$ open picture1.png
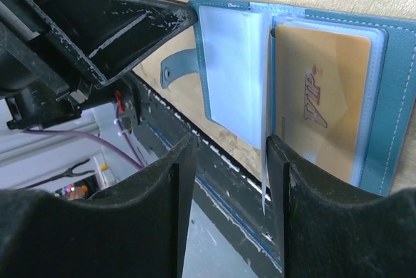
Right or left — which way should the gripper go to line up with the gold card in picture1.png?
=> right
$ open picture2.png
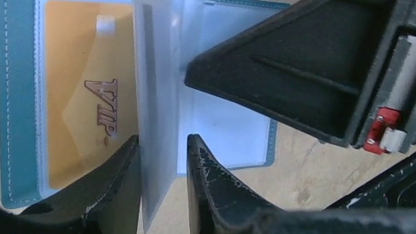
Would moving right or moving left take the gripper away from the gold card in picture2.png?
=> right
